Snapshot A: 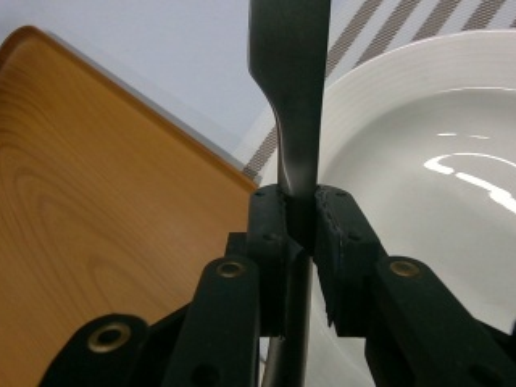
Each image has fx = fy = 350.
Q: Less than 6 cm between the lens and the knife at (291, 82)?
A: no
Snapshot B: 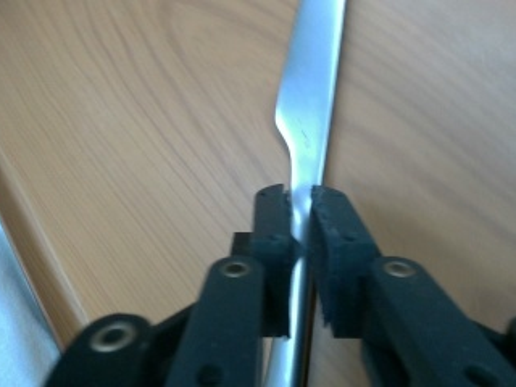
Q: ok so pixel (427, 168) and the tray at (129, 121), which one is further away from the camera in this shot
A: tray at (129, 121)
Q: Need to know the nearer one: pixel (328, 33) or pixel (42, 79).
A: pixel (328, 33)
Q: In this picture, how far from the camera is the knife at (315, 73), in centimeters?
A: 11.6
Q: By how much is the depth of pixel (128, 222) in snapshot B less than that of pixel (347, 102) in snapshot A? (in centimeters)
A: 2.8
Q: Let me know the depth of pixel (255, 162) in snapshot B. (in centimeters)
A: 14.0
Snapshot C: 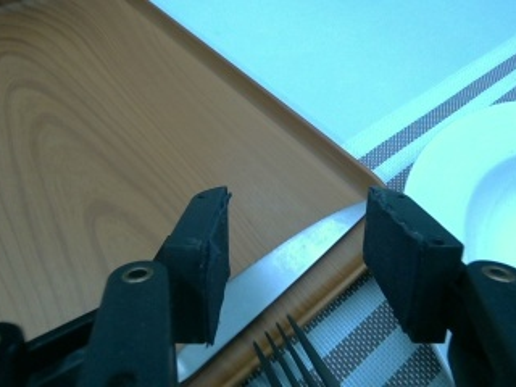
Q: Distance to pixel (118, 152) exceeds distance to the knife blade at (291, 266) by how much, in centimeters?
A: 5.2
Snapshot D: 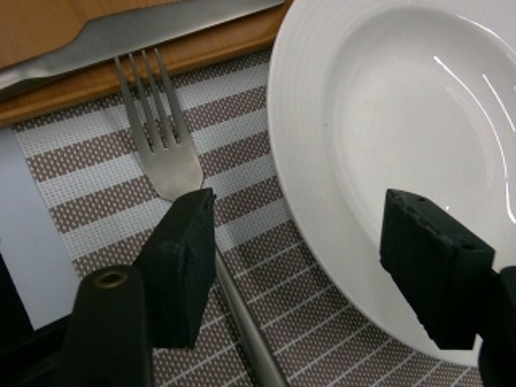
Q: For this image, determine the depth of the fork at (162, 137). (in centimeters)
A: 15.9
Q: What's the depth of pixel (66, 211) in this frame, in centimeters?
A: 14.3
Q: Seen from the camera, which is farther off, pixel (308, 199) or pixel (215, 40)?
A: pixel (215, 40)
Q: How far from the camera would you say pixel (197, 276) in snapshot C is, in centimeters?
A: 7.5
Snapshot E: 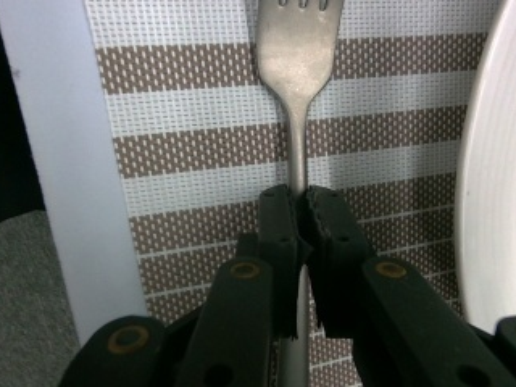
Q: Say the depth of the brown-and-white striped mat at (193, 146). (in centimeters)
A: 10.0
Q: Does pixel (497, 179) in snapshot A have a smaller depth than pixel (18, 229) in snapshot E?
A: yes
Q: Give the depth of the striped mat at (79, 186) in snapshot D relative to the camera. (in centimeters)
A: 14.6
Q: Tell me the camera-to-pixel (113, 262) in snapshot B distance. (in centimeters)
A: 16.6
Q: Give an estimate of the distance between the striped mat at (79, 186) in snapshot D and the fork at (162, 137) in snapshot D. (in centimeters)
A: 4.0
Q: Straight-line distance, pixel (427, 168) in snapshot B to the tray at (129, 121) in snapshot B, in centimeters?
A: 13.6
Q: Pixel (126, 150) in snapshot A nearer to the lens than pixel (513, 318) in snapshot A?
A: no
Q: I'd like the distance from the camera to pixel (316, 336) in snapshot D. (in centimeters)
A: 16.1
